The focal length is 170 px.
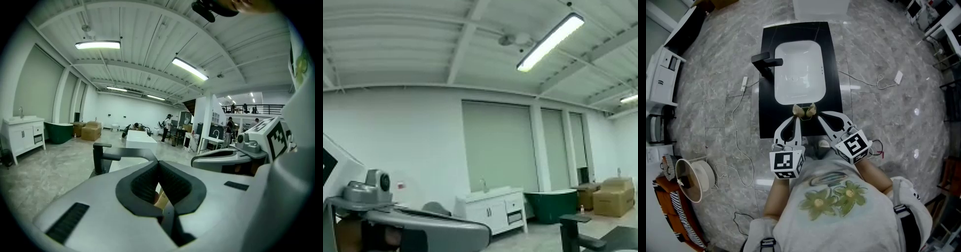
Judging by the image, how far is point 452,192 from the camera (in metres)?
3.13

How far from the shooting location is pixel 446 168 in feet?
10.59

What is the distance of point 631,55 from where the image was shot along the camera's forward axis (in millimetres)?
2502

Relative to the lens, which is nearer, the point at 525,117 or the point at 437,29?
the point at 437,29

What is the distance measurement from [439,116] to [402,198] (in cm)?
159.2

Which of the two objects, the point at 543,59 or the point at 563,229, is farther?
the point at 543,59

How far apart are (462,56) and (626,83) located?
3.58 metres

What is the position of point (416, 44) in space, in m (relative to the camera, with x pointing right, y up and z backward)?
(-0.985, 1.218, -2.687)

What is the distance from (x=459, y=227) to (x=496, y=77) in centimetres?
378.3

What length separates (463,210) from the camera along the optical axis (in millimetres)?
2748

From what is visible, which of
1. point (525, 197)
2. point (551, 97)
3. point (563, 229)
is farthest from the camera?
point (551, 97)

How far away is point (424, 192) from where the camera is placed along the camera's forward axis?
3.01m

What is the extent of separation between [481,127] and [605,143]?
153.43 inches

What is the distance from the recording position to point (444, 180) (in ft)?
10.37

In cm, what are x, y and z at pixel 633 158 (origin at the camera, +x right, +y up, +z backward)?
(463.3, -79.2, -392.3)

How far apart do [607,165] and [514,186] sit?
3215 millimetres

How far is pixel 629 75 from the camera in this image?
3.12m

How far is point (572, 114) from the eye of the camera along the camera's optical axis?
4605mm

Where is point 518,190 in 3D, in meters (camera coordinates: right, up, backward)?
(0.669, -1.207, -3.057)

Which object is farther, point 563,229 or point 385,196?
point 563,229

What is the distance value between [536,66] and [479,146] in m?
1.94

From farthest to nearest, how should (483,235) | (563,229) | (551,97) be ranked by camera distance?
(551,97) → (563,229) → (483,235)

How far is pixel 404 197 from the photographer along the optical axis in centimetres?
272.1
